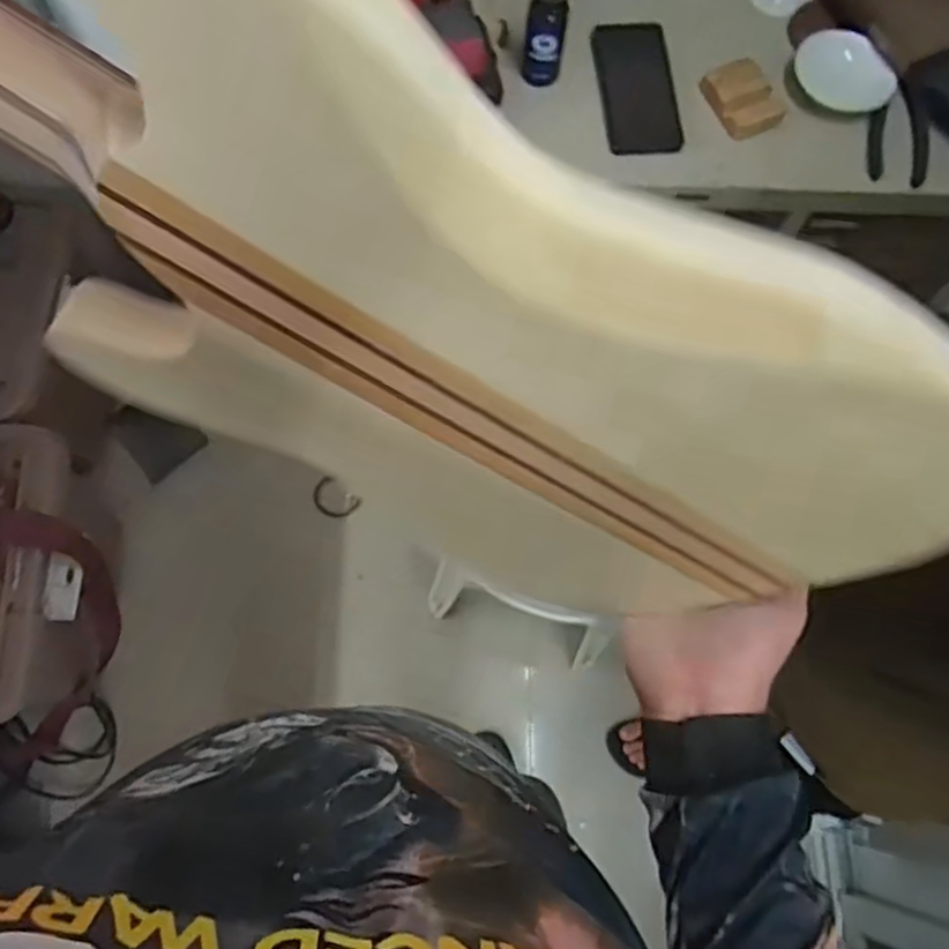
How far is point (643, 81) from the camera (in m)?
0.814
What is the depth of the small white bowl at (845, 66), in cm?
79.9
